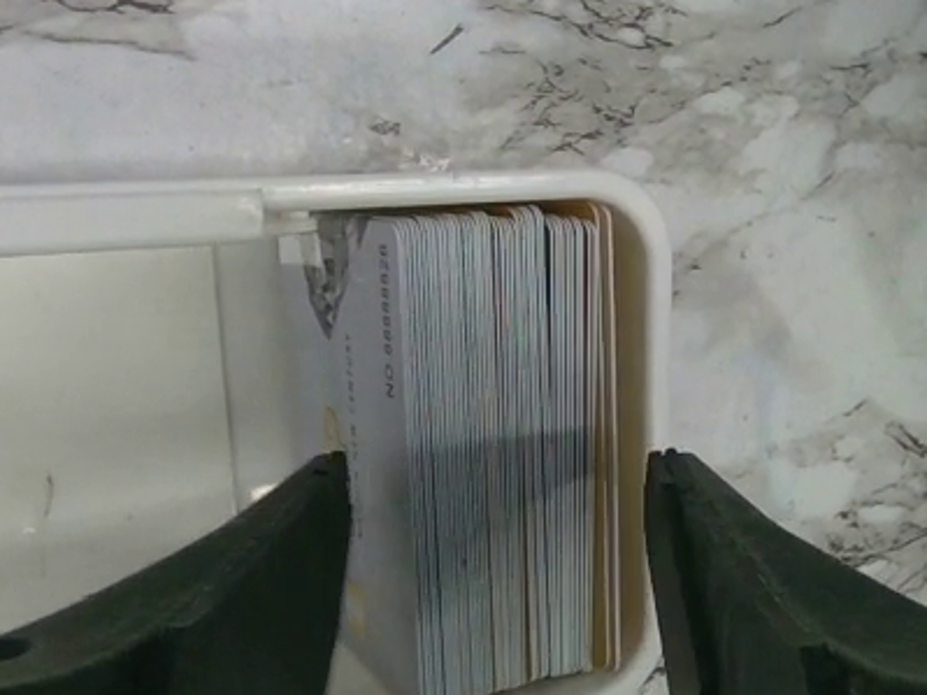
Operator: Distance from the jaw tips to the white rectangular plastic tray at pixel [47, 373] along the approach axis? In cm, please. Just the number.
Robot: 2.6
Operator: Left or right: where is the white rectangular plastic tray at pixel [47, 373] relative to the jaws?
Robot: left
